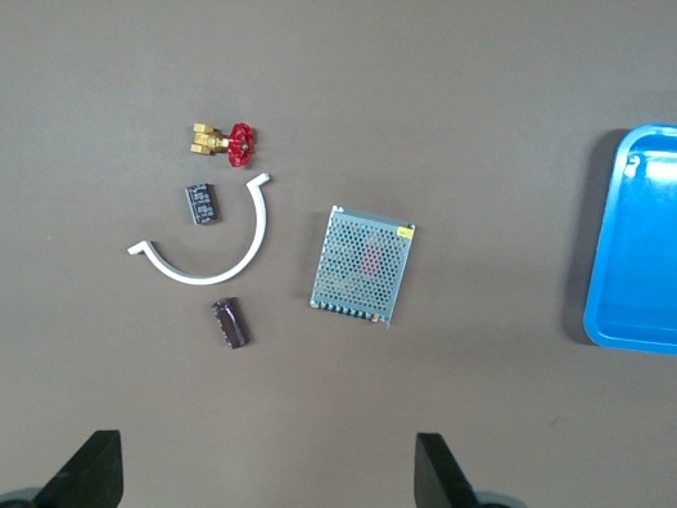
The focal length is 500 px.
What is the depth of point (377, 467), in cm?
67.4
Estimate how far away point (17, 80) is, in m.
0.620
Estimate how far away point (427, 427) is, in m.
0.661
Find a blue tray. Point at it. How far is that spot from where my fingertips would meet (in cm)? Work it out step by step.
Where the fingertips would meet: pixel (268, 460), depth ≈ 16.4 cm
Blue tray: pixel (655, 279), depth ≈ 61.2 cm
Ahead = object depth − fingertip depth = 61.2 − 16.4 = 44.8 cm
Right of the fingertips ≈ 45.2 cm
Down from the fingertips ≈ -5.2 cm
Total distance = √(ahead² + right² + down²) = √(44.8² + 45.2² + (-5.2)²) = 63.9 cm
